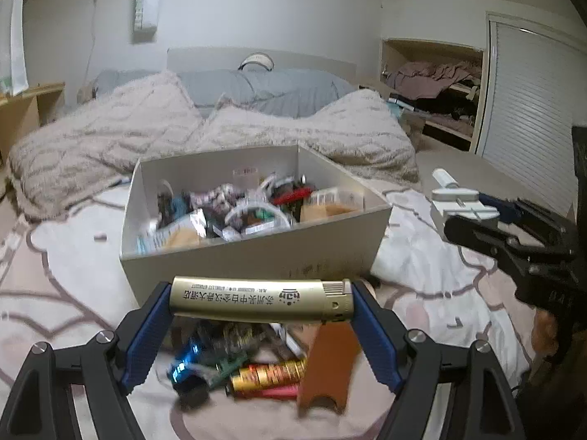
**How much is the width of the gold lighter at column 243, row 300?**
Probably around 1.8cm.

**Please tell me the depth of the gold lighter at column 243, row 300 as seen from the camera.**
Estimated at 10.2cm.

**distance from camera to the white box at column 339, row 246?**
The depth is 27.4cm.

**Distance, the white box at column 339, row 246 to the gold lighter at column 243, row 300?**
Approximately 19.7cm.

